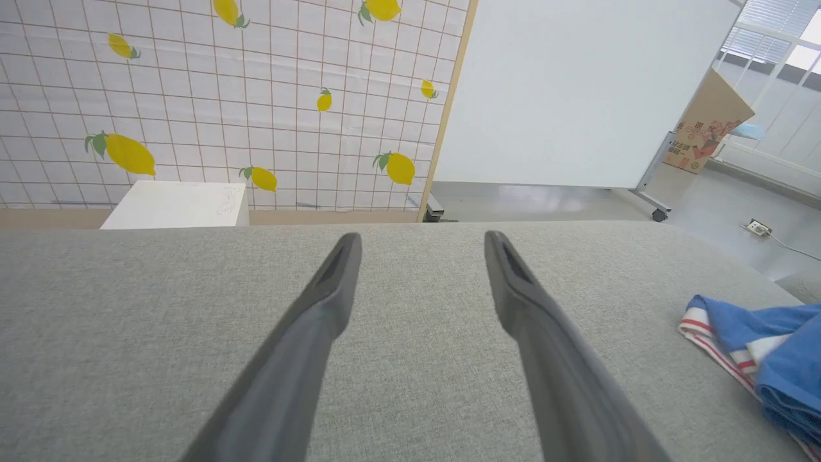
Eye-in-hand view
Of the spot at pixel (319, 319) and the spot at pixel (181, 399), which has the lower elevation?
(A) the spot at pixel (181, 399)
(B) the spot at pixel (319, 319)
(A)
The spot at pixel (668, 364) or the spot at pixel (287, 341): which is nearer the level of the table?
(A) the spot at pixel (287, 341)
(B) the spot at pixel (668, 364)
(B)
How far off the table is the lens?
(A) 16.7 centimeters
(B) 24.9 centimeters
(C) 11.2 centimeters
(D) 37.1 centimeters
(A)
